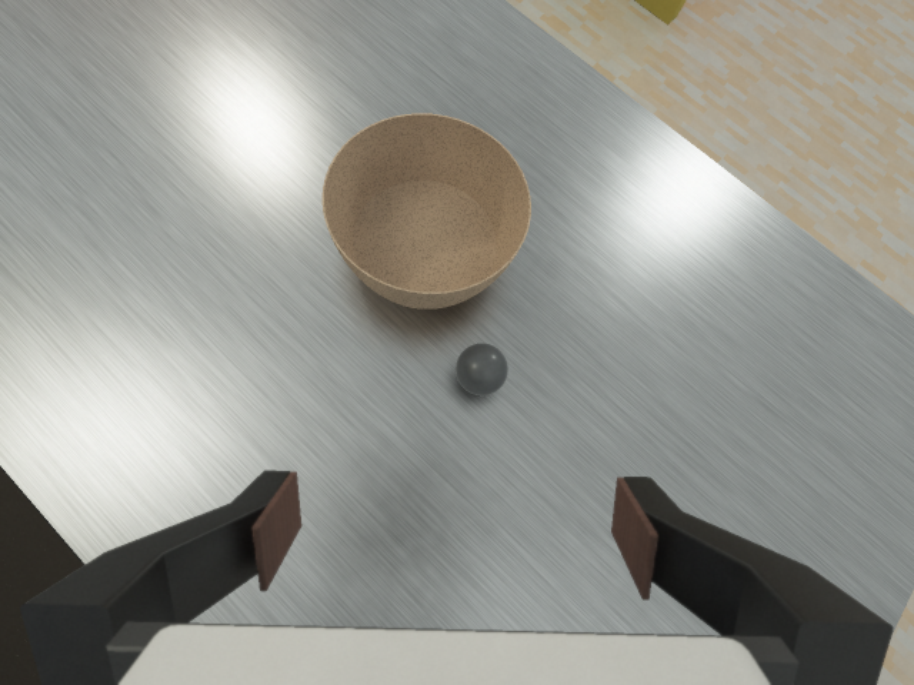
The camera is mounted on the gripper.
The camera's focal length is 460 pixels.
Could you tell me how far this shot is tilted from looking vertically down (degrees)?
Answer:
Approximately 18 degrees
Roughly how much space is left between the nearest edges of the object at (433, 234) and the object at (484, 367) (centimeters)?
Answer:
Approximately 3.4cm
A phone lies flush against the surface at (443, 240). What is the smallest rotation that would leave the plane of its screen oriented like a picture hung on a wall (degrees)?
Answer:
Approximately 90 degrees
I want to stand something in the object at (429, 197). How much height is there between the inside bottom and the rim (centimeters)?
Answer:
Approximately 6.3cm
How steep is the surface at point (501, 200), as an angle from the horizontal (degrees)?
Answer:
Approximately 75 degrees
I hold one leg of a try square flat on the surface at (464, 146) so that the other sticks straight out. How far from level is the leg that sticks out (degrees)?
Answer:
Approximately 9 degrees
